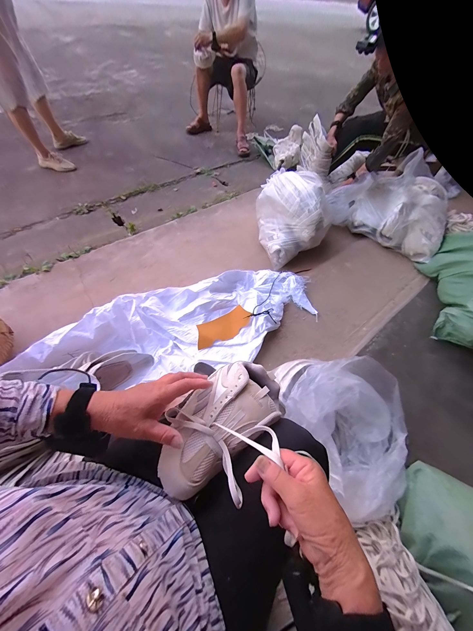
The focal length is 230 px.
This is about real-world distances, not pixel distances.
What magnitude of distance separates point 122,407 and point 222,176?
6.711 ft

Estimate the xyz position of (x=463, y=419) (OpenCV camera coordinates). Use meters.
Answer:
(0.800, 0.365, 0.823)

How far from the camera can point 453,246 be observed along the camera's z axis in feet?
3.574

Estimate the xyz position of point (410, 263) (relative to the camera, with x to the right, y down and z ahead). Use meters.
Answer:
(0.926, -0.278, 1.248)

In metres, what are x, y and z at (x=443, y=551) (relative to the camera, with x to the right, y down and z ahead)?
(0.406, 0.462, 0.458)

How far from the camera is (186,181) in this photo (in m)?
1.694

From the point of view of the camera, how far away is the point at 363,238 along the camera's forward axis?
1363mm

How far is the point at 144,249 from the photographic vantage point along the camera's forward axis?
3.936 feet

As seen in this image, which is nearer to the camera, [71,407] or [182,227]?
[71,407]

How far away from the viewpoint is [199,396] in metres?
0.401

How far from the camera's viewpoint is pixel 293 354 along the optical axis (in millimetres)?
897

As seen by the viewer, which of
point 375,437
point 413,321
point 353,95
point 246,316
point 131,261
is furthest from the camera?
point 353,95

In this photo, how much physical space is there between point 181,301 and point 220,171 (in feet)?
4.663

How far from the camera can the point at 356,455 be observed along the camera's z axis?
2.280 ft

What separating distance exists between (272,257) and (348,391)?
71.3 cm

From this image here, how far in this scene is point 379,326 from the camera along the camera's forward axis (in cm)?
100.1

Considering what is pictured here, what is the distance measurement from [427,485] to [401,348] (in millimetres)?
507

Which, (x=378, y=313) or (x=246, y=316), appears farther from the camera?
(x=378, y=313)

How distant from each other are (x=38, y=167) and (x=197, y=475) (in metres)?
2.166

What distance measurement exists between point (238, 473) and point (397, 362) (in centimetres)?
73.7

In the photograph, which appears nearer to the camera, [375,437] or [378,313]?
[375,437]

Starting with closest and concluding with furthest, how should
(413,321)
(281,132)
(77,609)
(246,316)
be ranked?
(77,609)
(246,316)
(413,321)
(281,132)

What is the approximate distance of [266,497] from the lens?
0.860ft
